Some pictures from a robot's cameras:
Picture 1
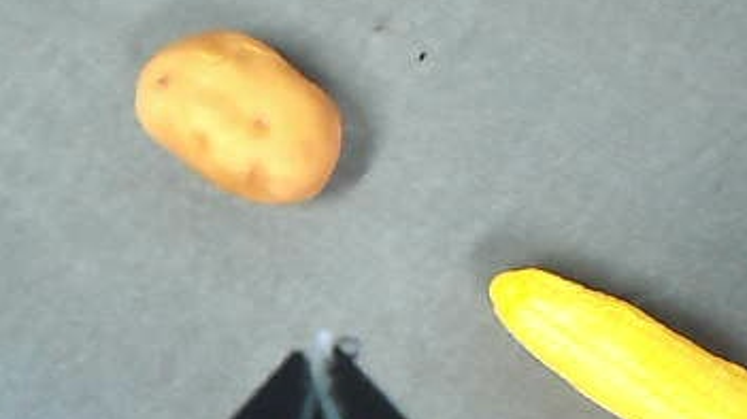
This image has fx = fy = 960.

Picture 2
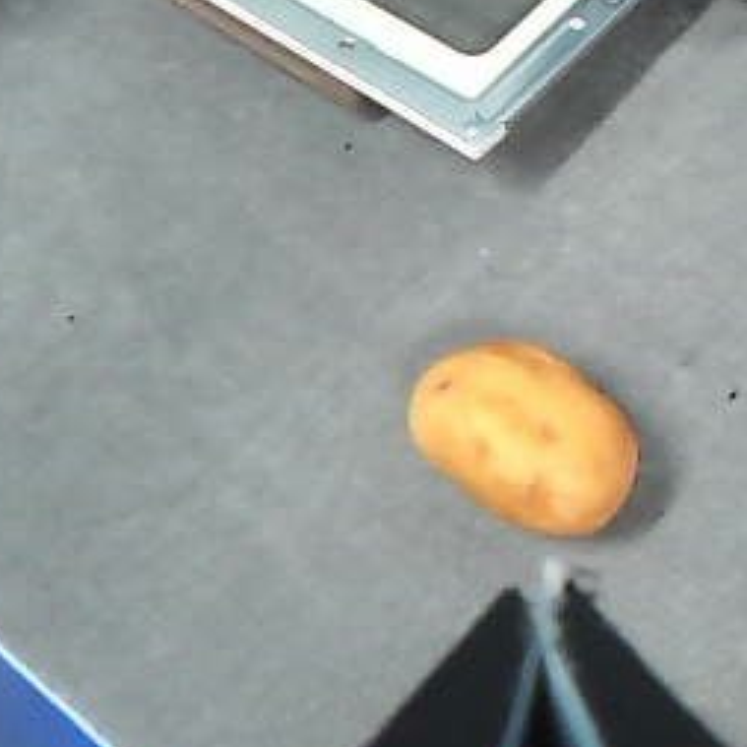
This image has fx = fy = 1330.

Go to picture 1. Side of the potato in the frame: left.
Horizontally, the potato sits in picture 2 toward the right.
